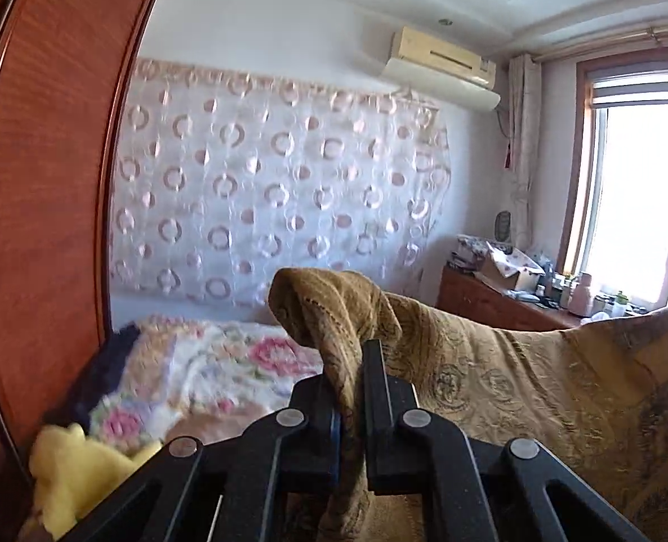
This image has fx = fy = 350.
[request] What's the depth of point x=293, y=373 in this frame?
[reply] 1.2 m or so.
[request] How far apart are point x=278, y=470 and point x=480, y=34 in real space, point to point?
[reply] I get 2.7 m.
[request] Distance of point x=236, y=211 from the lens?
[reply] About 2.0 m from the camera.
